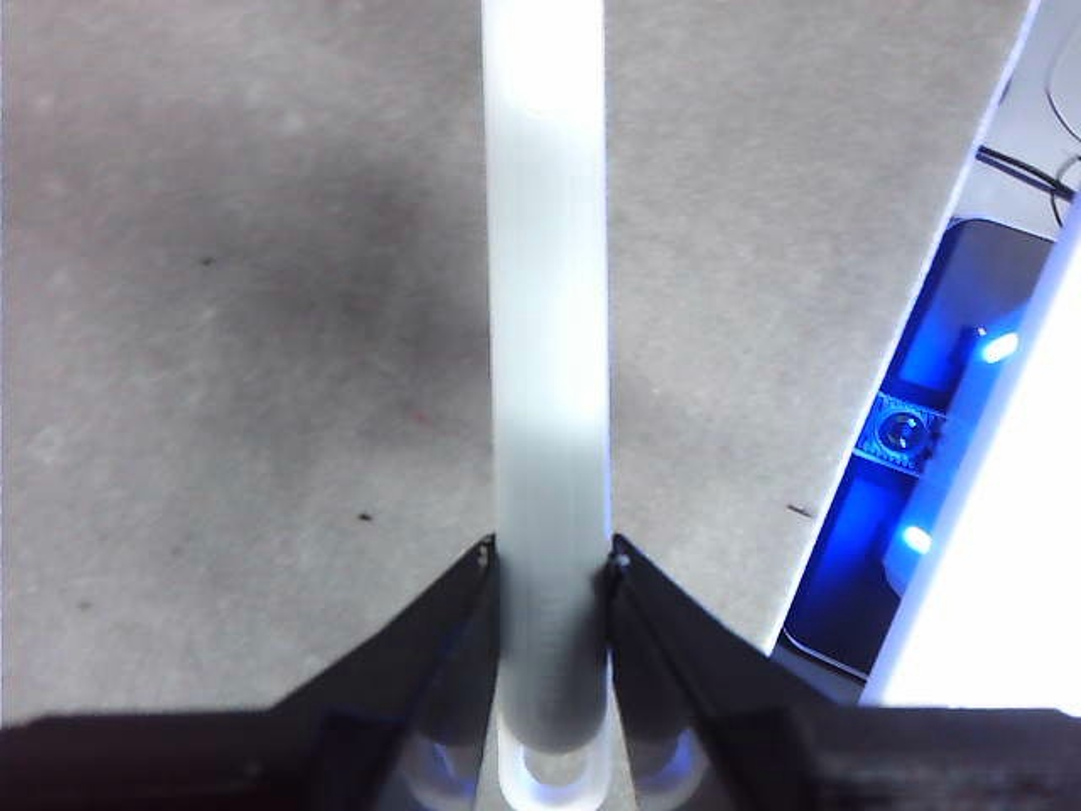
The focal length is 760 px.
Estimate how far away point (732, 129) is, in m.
0.27
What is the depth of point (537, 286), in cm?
11.1
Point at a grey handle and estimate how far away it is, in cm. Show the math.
Pixel: (544, 389)
Edges: (491, 406), (608, 404)
Apparent size = √((608 - 491)² + (406 - 404)²) = 117 px
Actual size ≈ 1.8 cm
Distance from the camera = focal length × actual size / apparent size = 760 × 1.8 / 117 = 11.7 cm
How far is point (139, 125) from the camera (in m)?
0.31
